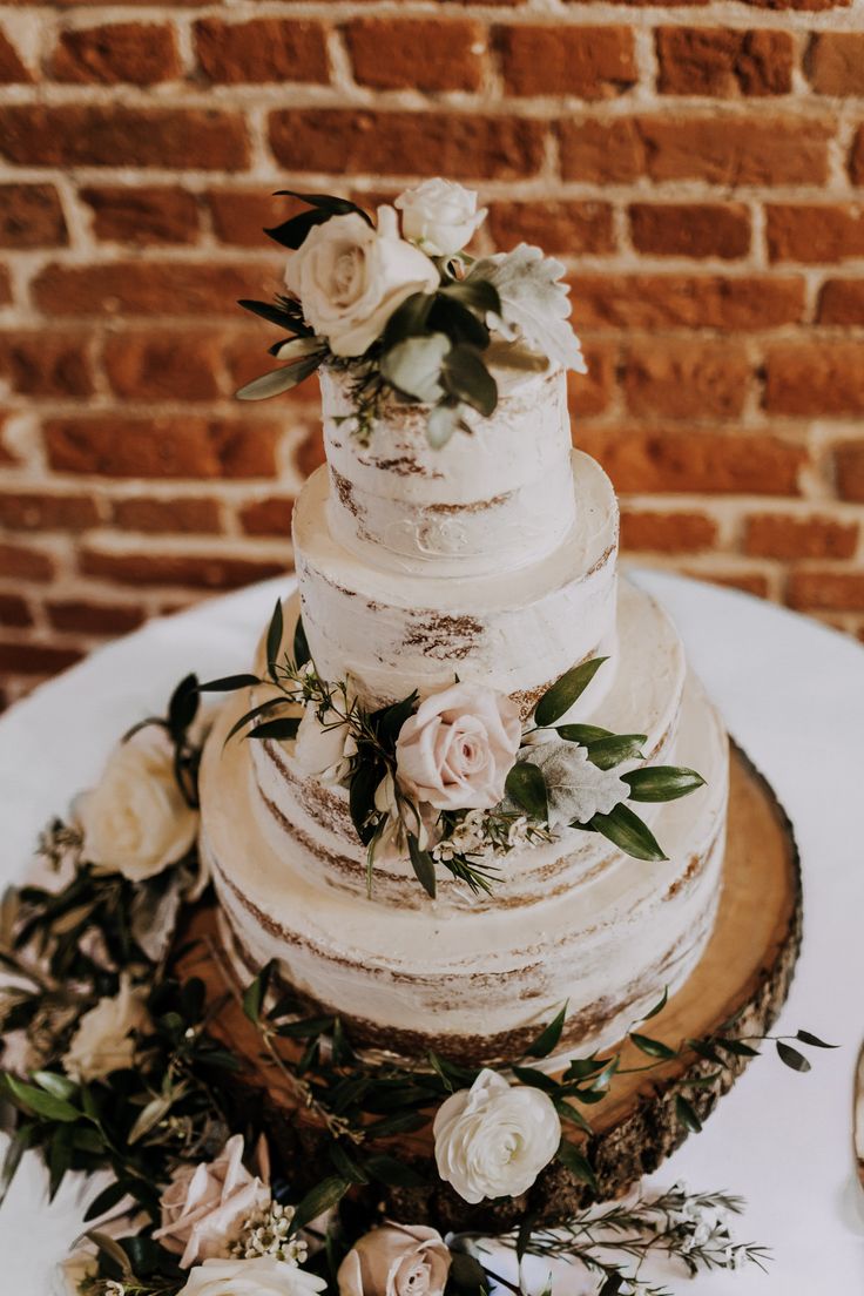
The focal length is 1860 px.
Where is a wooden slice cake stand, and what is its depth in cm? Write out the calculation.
Location: (633, 1101)
Edges: (285, 1163), (798, 946)
Size in pixels = √((798 - 285)² + (1163 - 946)²) = 557 px
True size ≈ 34.3 cm
Depth = focal length × true size / size in pixels = 1860 × 34.3 / 557 = 114.5 cm
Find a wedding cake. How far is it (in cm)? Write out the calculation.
Location: (460, 674)
Edges: (409, 195), (499, 1057)
Size in pixels = √((499 - 409)² + (1057 - 195)²) = 867 px
True size ≈ 46.8 cm
Depth = focal length × true size / size in pixels = 1860 × 46.8 / 867 = 100.4 cm
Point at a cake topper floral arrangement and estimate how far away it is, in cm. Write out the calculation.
Location: (411, 306)
Edges: (245, 301), (568, 319)
Size in pixels = √((568 - 245)² + (319 - 301)²) = 324 px
True size ≈ 15.8 cm
Depth = focal length × true size / size in pixels = 1860 × 15.8 / 324 = 90.7 cm
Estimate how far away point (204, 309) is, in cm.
157.4
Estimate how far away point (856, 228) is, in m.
1.453
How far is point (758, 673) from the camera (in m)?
1.450
